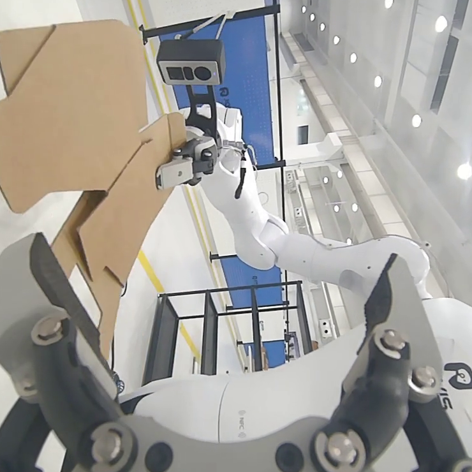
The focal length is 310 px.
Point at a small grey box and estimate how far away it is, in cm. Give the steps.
Pixel: (185, 61)
Edge pixels: (157, 62), (224, 62)
Apparent size = 224 - 157 = 67 px
Physical size ~ 6.8 cm
Distance from the camera = focal length * physical size / apparent size = 310 * 6.8 / 67 = 31.5 cm
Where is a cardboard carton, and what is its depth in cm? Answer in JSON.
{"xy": [69, 124], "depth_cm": 15.0}
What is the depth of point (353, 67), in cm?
594.3
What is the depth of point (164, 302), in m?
2.413
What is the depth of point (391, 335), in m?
0.082
